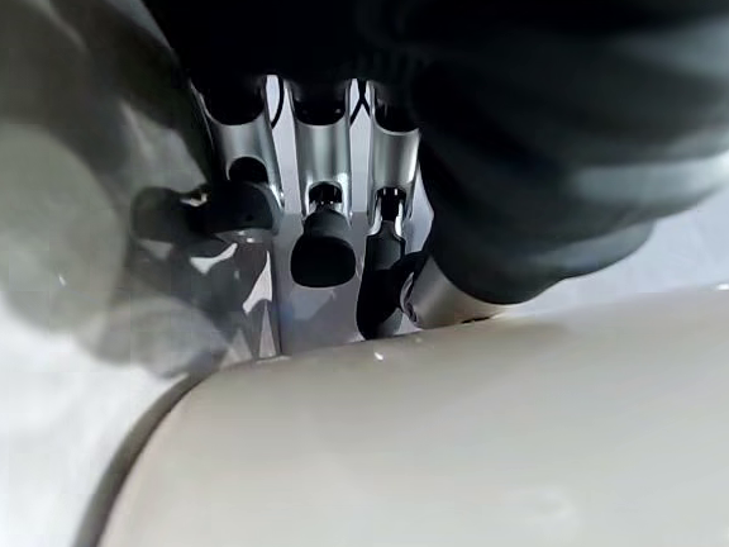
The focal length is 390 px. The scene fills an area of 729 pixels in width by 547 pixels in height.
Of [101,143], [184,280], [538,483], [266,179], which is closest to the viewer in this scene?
[538,483]

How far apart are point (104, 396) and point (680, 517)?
0.284ft

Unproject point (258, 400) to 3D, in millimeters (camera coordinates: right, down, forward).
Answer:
(-20, 24, 74)

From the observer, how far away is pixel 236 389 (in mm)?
78

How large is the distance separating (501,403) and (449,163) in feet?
0.13

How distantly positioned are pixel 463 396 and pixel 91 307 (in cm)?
6.3

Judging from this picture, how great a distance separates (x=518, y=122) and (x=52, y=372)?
0.07m

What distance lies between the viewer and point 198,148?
0.11m

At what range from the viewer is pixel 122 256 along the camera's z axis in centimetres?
7.5

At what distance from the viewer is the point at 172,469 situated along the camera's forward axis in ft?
0.22

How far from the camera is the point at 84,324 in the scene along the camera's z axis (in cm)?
6.4

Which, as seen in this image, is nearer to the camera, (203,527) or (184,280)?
(203,527)

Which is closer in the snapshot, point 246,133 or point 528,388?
point 528,388

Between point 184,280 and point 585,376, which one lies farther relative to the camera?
point 184,280

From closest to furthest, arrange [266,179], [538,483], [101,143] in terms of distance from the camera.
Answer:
[538,483]
[101,143]
[266,179]

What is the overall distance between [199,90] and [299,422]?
7.9 cm

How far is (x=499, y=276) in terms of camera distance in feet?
0.25

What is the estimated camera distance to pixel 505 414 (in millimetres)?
62

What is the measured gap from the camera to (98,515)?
0.06m

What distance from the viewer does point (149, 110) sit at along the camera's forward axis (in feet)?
0.29

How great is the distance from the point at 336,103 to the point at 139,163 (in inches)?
2.28

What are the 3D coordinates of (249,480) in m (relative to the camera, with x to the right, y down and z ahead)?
(-0.018, 0.033, 0.061)

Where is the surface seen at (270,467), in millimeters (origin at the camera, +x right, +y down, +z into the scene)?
(-15, 31, 62)
